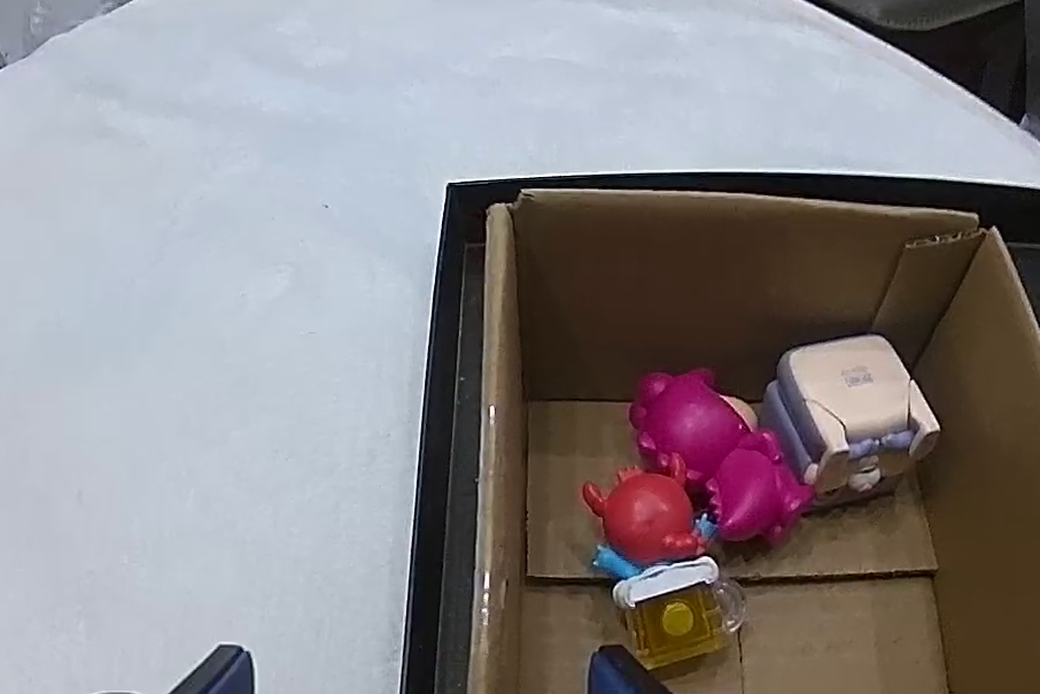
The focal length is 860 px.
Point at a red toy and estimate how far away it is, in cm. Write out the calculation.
Location: (646, 516)
Opposite edges: (627, 467), (658, 562)
Span in the image = √((658 − 627)² + (562 − 467)²) = 100 px
Real span ≈ 2.9 cm
Depth = focal length × real span ÷ span in the image = 860 × 2.9 ÷ 100 = 24.9 cm
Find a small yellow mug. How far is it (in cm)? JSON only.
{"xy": [681, 625], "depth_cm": 23.1}
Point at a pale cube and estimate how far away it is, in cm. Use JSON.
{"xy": [853, 413], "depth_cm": 22.9}
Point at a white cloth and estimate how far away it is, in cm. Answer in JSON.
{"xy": [90, 338], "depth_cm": 37.0}
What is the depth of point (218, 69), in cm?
48.0
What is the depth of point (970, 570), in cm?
21.8
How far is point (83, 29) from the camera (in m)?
0.56
